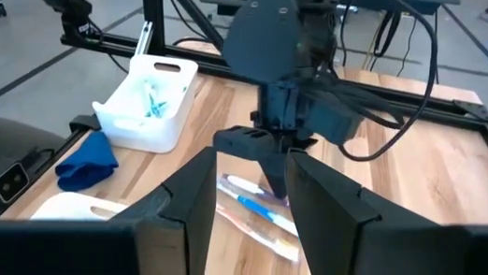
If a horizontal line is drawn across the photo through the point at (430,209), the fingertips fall above it.
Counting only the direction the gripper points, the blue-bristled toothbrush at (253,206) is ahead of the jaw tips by 265 mm.
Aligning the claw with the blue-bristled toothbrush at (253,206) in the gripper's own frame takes 33 mm to the right and 233 mm down.
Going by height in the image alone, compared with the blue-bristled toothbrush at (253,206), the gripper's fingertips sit higher.
